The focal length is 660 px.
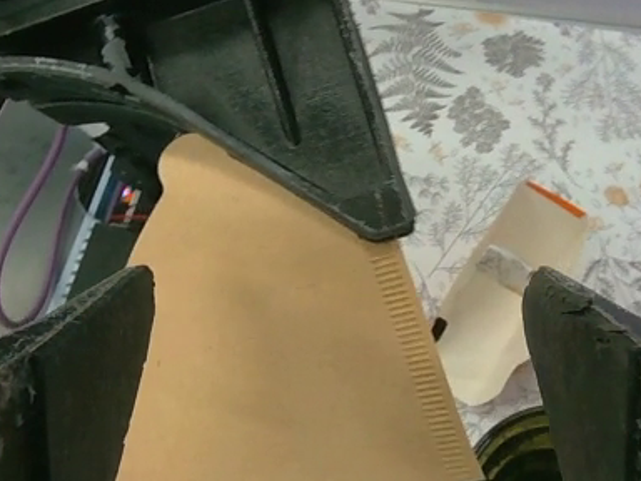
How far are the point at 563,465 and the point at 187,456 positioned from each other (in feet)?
0.35

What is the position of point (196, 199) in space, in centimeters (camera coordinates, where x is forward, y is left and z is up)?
(17.9, 3.4, 1.1)

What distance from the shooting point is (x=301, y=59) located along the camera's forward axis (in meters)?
0.17

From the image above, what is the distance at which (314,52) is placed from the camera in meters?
0.17

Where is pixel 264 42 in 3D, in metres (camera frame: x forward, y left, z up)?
(0.163, 0.014, 0.050)

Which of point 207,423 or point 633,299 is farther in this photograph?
point 633,299

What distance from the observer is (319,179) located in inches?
6.49

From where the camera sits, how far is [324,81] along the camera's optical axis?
0.17 m

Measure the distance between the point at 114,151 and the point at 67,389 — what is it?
16.12 inches

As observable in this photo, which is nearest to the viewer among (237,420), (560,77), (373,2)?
(237,420)

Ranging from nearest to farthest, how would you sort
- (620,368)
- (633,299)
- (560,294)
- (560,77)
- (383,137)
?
1. (620,368)
2. (560,294)
3. (383,137)
4. (633,299)
5. (560,77)

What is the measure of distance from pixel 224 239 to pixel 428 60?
524mm

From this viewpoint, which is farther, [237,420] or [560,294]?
[237,420]

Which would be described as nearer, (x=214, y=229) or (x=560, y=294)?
(x=560, y=294)

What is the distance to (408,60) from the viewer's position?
0.65 m

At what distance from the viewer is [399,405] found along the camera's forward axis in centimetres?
16.8

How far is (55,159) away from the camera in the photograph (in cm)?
61.6

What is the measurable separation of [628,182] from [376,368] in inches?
19.50

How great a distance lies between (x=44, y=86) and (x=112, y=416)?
0.319 feet

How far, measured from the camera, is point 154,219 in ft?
0.61

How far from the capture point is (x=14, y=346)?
3.99 inches

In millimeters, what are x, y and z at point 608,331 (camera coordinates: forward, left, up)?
(102, -46, -14)

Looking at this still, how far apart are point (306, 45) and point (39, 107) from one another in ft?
0.28
